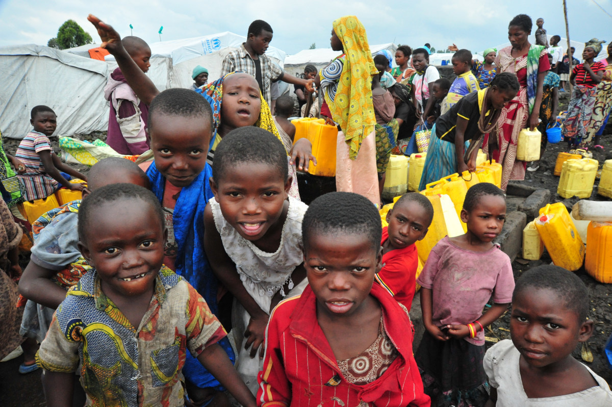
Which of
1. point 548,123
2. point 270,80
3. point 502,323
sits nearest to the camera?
point 502,323

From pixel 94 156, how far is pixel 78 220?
8.52 feet

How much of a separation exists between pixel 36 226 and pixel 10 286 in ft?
3.62

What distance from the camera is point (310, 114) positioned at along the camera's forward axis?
7.12 m

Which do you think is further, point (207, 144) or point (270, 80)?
point (270, 80)

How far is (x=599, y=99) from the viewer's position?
8.14m

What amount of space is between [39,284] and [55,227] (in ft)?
0.84

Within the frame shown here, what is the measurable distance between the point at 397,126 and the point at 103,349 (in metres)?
4.98

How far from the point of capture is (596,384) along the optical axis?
1.42 metres

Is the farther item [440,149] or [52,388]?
[440,149]

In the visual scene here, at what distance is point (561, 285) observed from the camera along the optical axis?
1468 mm

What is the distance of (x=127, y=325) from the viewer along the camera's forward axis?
4.25ft

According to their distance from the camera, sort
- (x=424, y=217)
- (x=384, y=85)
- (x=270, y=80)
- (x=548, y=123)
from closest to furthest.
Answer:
(x=424, y=217), (x=270, y=80), (x=384, y=85), (x=548, y=123)

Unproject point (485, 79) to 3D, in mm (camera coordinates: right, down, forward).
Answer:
(3867, -2660, 7715)

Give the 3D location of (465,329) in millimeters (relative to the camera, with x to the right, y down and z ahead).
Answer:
(928, 730, 2082)

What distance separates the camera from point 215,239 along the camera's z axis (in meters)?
1.75

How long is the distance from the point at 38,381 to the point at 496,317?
10.2ft

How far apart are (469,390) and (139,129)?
366 centimetres

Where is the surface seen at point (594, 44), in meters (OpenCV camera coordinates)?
(7.02, -3.86, 8.71)

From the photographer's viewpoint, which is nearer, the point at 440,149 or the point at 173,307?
the point at 173,307

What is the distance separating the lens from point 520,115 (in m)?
5.33

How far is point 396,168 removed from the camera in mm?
5461

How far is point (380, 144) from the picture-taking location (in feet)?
16.1
